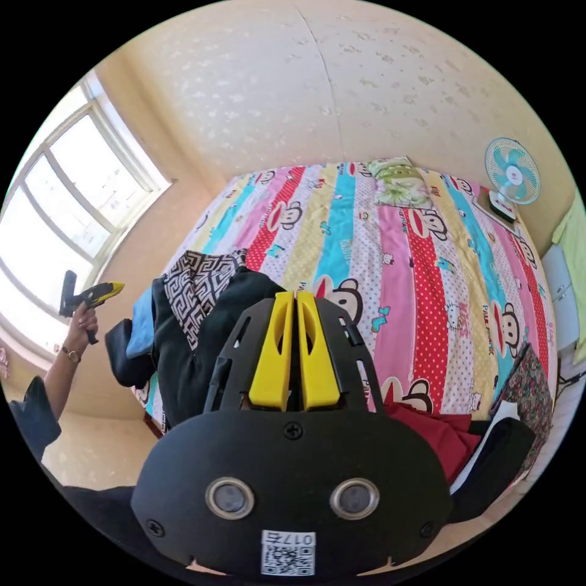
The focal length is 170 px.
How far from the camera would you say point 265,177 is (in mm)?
1041

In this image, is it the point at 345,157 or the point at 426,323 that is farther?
the point at 345,157

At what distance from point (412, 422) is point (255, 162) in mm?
1664

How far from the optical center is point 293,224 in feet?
2.39

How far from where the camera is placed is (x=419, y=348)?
15.56 inches

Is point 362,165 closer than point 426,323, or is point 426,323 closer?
point 426,323

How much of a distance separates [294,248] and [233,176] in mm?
1147

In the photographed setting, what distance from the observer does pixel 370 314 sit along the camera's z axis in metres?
0.47

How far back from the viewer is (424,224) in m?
0.56

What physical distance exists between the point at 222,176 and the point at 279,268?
1.28 m

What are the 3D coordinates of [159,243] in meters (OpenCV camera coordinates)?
(-1.133, -0.469, 1.136)

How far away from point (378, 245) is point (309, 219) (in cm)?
32.7

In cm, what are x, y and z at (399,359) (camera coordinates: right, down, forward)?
(28.7, 16.2, 39.7)

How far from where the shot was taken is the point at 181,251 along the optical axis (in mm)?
907

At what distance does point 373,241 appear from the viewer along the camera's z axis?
0.58 m

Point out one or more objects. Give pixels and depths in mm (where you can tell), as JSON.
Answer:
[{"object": "bed", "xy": [428, 256], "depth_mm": 499}, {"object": "black long sleeve", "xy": [201, 354]}, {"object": "black-and-white patterned garment", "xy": [196, 274]}]

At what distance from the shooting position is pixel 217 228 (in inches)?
35.44

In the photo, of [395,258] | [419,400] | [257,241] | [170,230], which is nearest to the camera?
[419,400]
